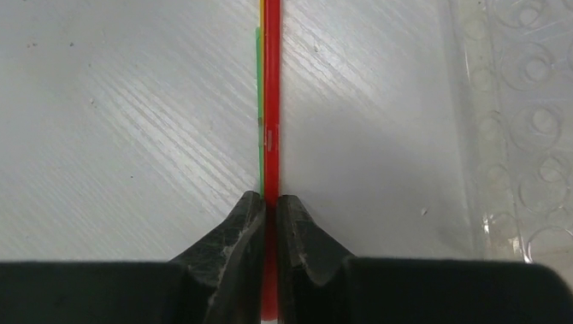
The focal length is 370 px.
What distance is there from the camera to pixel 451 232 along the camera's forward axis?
5.86 inches

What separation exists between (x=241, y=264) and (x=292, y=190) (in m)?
0.072

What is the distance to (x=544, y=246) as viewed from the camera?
0.145 m

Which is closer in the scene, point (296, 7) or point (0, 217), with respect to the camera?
point (296, 7)

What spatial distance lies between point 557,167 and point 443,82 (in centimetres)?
5.3

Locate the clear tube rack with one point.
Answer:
(549,125)

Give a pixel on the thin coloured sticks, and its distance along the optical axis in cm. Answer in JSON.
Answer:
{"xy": [270, 83], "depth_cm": 14.5}

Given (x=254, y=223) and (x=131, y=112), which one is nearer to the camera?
(x=254, y=223)

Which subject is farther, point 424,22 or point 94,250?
point 94,250

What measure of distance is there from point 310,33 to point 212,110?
50mm

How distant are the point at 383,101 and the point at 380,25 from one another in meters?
0.029

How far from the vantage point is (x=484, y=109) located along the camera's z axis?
14.1cm

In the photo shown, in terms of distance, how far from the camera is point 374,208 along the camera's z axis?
0.150 metres

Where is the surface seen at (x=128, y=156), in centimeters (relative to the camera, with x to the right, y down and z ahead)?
(-6.8, -0.3, 15.6)

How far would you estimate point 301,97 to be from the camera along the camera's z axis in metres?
0.148

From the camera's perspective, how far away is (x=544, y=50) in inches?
5.39

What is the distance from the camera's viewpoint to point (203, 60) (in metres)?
0.149

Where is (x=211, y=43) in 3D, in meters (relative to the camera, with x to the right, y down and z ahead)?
(-0.030, -0.048, 0.148)

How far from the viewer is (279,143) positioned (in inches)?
5.88
